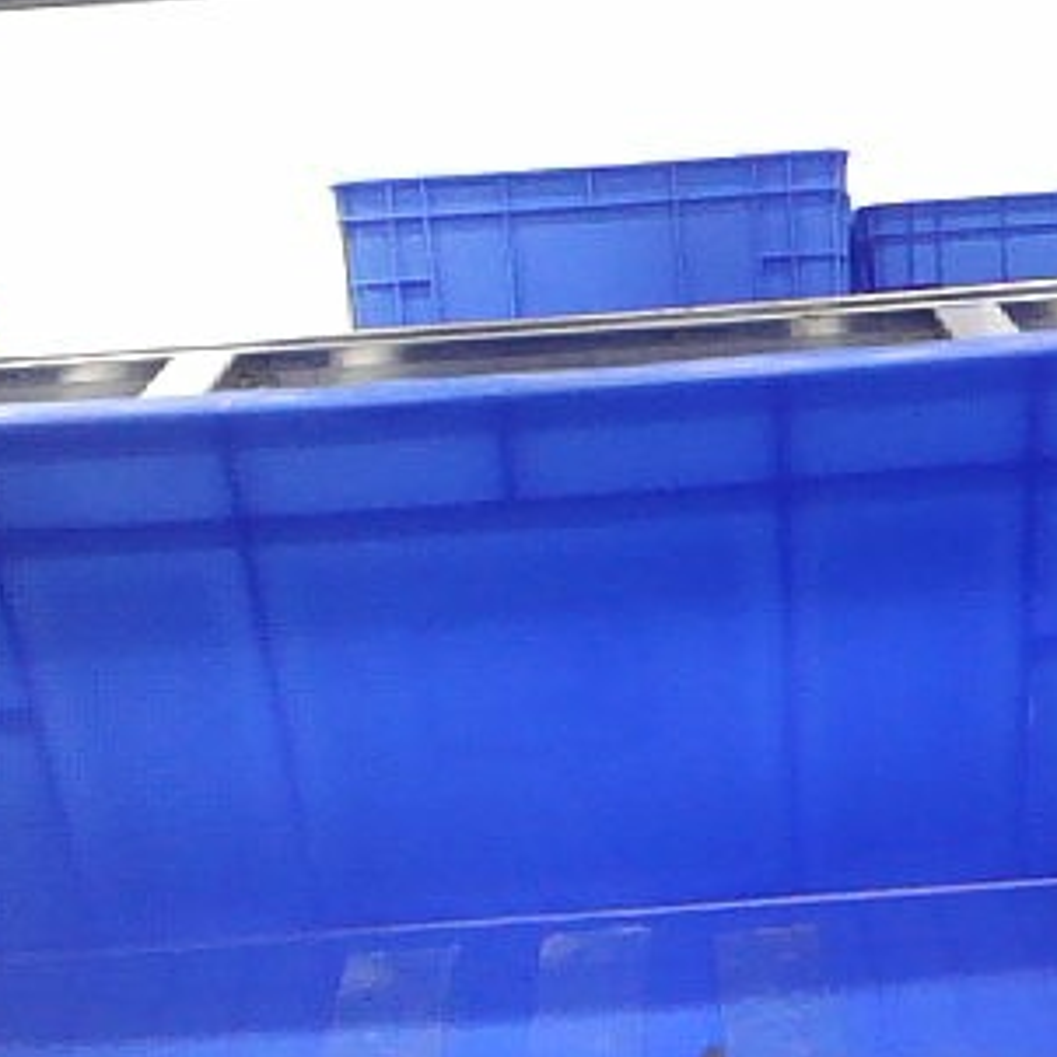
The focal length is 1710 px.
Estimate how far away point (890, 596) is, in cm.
44.8
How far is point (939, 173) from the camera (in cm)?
185.3
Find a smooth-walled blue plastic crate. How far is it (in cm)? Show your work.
Location: (722, 229)
Edges: (348, 257), (847, 222)
Apparent span = sqrt((847 - 348)**2 + (257 - 222)**2) = 500 px
Actual span ~ 39.4 cm
Distance = focal length * actual span / apparent span = 1710 * 39.4 / 500 = 134.7 cm
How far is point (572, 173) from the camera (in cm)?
133.7
